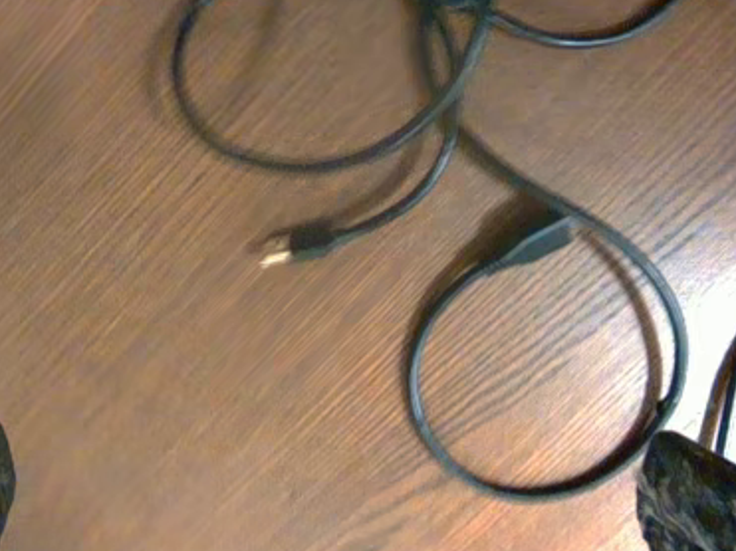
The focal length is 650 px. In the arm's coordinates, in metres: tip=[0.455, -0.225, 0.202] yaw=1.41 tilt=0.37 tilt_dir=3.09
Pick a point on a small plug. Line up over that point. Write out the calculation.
Small plug: pixel (304, 244)
Where the gripper would land: (354, 281)
Offset right in the picture ≈ -0.023 m
Offset up in the picture ≈ 0.018 m
Picture right, in the arm's axes = (cos(yaw), sin(yaw)) = (cos(1.41), sin(1.41)) = (0.160, 0.987)
Picture up, in the arm's axes = (-sin(yaw), cos(yaw)) = (-0.987, 0.160)
Move = offset right × picture right + offset up × picture up = -0.023 × (0.160, 0.987) + 0.018 × (-0.987, 0.160) = (-0.021, -0.020) m
New position = tip + move = (0.455, -0.225) + (-0.021, -0.020) = (0.434, -0.245) m
Distance to move = √((-0.021)² + (-0.020)²) = 0.029 m
Lined up before the move (within 0.02 m)? 0.029 ≥ 0.02, so no
